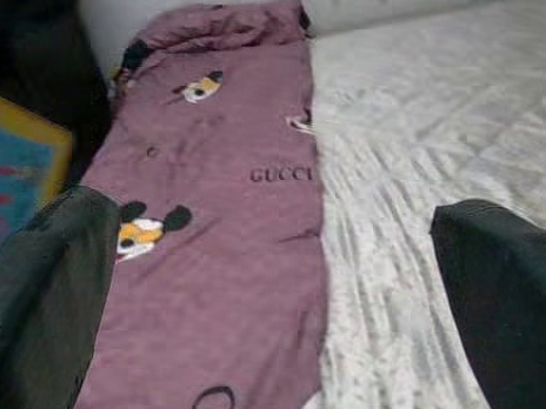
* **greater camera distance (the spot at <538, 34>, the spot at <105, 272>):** The spot at <538, 34>
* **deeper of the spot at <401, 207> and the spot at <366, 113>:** The spot at <366, 113>
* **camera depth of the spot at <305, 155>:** 0.773 m
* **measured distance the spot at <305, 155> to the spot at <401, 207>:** 0.181 m
